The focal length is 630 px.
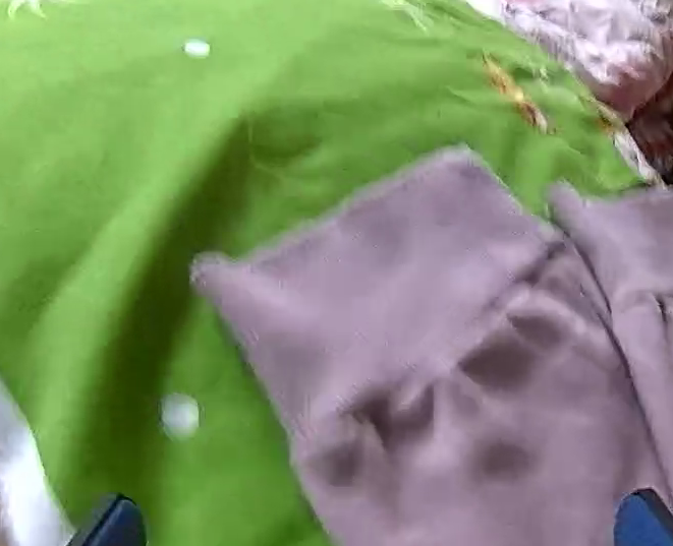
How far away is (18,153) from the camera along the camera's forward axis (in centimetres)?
18.0

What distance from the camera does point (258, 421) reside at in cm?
16.0

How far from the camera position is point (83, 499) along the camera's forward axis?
13.3 cm

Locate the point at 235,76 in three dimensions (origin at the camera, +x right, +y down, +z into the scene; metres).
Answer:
(-0.037, -0.072, 0.221)

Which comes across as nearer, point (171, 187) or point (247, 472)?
point (247, 472)

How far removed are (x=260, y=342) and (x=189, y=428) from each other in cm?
2.9

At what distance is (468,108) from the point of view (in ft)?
0.886

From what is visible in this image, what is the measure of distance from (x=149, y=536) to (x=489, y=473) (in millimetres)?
90

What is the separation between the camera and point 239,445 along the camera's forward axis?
0.156 meters

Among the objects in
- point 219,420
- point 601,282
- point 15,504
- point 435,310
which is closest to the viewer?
point 15,504

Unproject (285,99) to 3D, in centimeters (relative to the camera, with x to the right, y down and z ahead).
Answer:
(-1.9, -6.3, 22.2)

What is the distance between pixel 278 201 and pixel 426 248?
5.0 cm

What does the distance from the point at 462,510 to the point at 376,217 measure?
98mm

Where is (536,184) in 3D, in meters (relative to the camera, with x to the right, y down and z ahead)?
(0.084, -0.039, 0.259)

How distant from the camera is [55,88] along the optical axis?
199 mm

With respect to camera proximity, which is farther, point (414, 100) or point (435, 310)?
point (414, 100)

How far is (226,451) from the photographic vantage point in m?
0.154

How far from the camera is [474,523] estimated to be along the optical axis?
0.488ft

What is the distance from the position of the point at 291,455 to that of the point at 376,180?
10.4 cm

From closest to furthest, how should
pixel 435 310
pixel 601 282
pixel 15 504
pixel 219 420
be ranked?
pixel 15 504
pixel 219 420
pixel 435 310
pixel 601 282

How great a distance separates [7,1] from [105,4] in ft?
0.153

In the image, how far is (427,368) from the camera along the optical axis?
0.174m

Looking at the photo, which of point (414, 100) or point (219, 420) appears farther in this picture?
point (414, 100)
